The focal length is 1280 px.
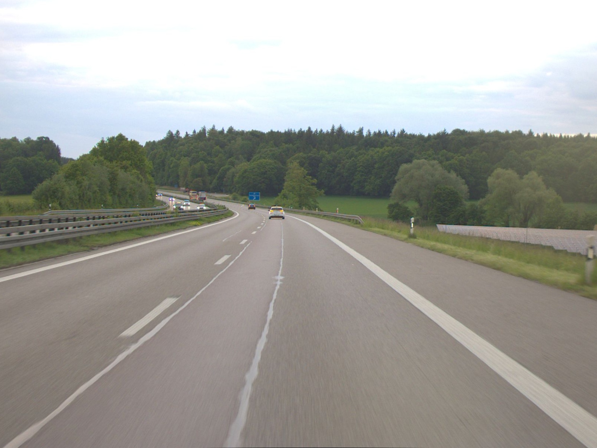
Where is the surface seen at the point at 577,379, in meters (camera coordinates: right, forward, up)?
(2.46, 11.24, -1.35)

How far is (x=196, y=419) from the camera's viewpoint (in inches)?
356

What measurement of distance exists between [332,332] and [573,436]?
6.77 m

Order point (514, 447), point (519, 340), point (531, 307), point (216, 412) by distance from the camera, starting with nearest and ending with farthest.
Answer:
1. point (514, 447)
2. point (216, 412)
3. point (519, 340)
4. point (531, 307)

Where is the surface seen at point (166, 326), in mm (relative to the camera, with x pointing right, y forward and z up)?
(-1635, 15897, -1268)

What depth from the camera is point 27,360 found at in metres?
12.3

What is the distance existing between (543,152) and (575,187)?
98 cm

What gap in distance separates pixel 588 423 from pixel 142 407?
10.9 feet

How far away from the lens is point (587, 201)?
1019 inches

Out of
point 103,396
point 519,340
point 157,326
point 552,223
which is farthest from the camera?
point 552,223

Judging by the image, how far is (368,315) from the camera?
687 inches

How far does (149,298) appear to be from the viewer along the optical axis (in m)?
20.4

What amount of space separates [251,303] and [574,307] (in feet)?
16.0

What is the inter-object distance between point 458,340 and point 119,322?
4.51 m

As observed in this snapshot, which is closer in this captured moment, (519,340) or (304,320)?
(519,340)

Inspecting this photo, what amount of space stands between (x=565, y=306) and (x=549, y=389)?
8713mm

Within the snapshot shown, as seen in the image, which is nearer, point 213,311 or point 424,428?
point 424,428

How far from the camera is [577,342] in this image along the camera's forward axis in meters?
14.2

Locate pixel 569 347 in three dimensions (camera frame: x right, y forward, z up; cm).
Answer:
(291, 1374, -131)

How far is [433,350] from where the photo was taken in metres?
13.4

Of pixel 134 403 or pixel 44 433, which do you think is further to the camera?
pixel 134 403

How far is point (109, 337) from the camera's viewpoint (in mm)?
14403

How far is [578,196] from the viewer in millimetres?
26141
